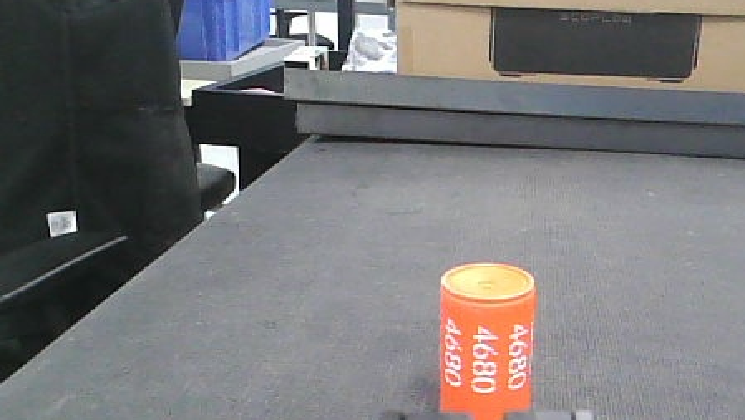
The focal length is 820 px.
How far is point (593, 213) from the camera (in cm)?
74.7
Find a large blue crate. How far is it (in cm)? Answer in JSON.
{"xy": [228, 10], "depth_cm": 154.8}
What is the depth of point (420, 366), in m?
0.470
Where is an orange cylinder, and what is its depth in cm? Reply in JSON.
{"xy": [485, 297], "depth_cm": 37.3}
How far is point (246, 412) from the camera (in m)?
0.420
